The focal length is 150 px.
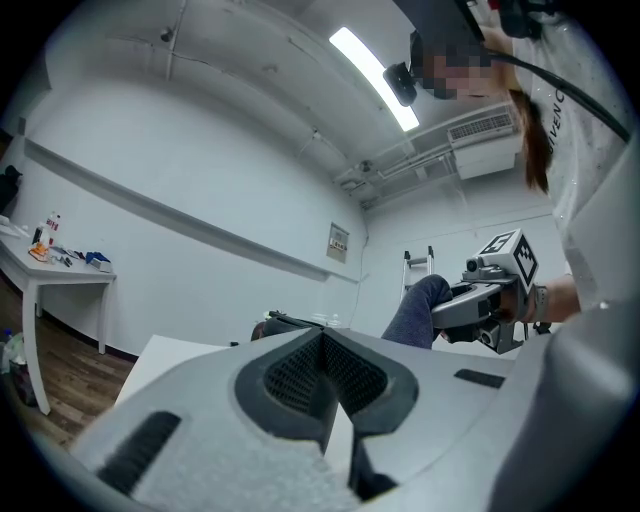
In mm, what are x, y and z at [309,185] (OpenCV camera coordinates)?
(-181, -1097, 2248)

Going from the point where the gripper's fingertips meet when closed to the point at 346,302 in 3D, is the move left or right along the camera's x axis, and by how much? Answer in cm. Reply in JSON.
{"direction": "right", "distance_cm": 43.1}

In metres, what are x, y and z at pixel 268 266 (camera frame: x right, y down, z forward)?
(-0.632, 0.138, 1.758)

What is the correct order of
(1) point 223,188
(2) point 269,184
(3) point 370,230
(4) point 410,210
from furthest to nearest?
(3) point 370,230
(4) point 410,210
(2) point 269,184
(1) point 223,188

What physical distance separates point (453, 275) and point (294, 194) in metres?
2.519

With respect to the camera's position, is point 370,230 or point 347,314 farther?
point 370,230

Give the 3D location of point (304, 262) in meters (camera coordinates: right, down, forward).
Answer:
(-0.224, 0.102, 2.035)

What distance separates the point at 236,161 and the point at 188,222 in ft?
2.943

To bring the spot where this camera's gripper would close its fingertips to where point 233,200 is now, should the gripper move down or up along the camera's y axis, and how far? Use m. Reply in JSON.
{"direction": "up", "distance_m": 0.648}

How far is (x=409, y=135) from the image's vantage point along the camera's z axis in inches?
64.16

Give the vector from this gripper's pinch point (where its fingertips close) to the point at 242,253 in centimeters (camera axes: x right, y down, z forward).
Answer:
(-87.8, -7.1, 145.4)

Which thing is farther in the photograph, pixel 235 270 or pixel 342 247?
pixel 342 247

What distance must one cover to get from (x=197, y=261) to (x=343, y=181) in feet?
8.721

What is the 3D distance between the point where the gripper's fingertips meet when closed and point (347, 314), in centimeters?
260.6

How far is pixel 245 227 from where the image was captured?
1.531 m

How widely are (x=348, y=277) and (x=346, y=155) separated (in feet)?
6.809

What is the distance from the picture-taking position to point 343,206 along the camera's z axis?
9.048 feet

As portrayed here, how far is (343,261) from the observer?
2551 millimetres

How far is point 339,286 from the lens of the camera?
246.8cm

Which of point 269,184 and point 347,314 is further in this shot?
point 347,314

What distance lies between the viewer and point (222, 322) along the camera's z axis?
4.325 ft

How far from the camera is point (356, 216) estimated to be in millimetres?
2988

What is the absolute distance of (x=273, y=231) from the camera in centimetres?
176.0

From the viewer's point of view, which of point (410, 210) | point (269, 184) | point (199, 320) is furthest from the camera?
point (410, 210)

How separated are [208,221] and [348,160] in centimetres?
222.2

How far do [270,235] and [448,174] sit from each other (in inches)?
123.37

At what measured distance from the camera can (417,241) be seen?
7.363ft
